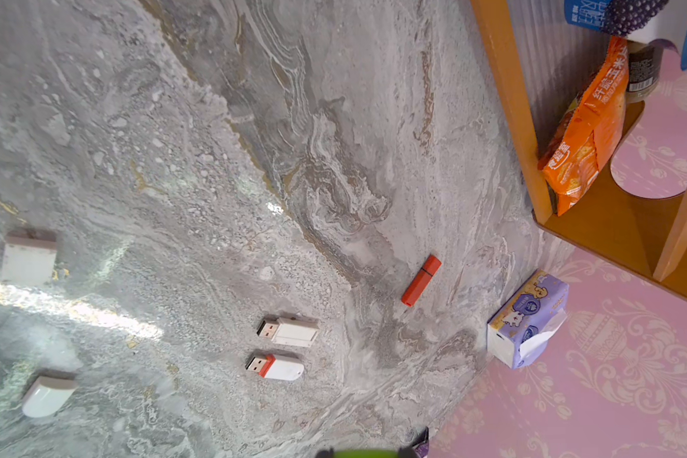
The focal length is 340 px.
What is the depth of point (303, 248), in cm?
24.3
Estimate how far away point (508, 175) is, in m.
0.376
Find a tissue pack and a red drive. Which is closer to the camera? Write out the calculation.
Tissue pack: at (530, 320), depth ≈ 53.3 cm
Red drive: at (420, 280), depth ≈ 35.0 cm
Compare the depths: 35.0 < 53.3
Answer: red drive
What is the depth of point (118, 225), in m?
0.165
